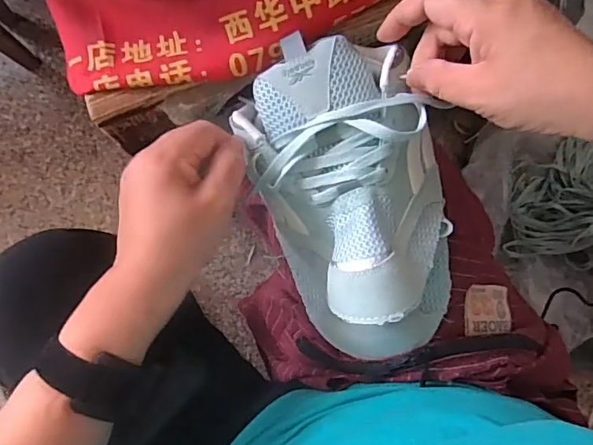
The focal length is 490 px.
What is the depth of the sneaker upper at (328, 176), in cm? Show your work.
Edge pixels: (296, 31), (429, 341)
Physical span ~ 24.3 cm
Span in pixels = sqrt((429 - 296)**2 + (341 - 31)**2) = 337 px
Depth = focal length * physical span / span in pixels = 490 * 24.3 / 337 = 35.3 cm
